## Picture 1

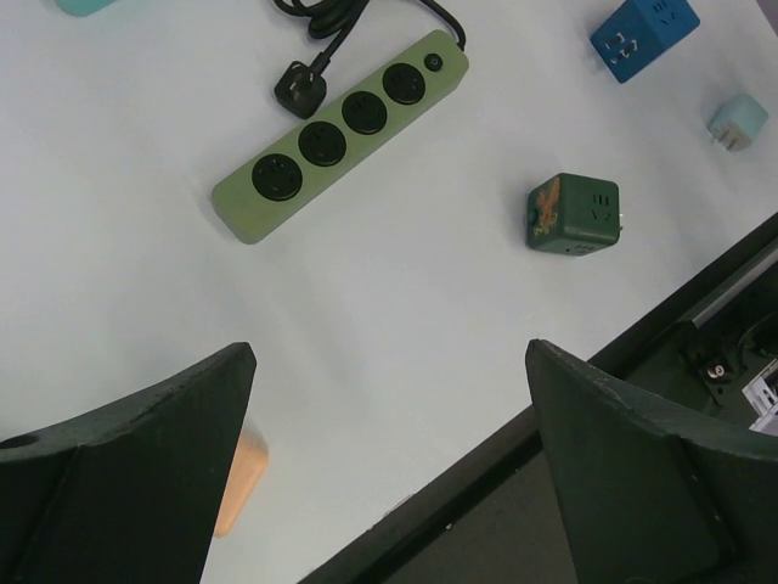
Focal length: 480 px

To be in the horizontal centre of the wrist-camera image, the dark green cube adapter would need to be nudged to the left.
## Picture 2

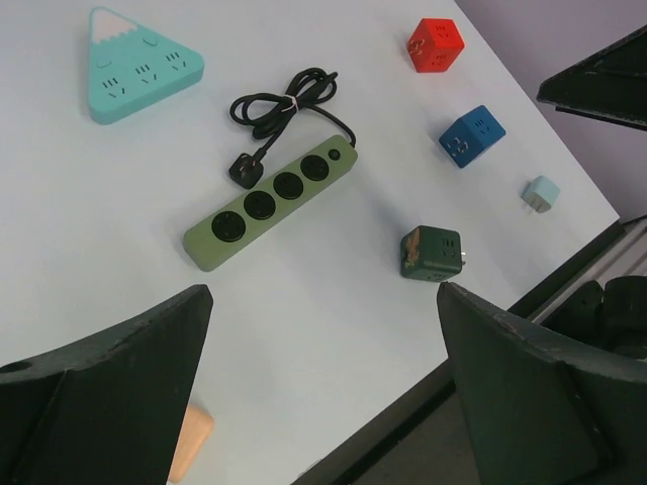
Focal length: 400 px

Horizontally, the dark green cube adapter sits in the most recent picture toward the right.
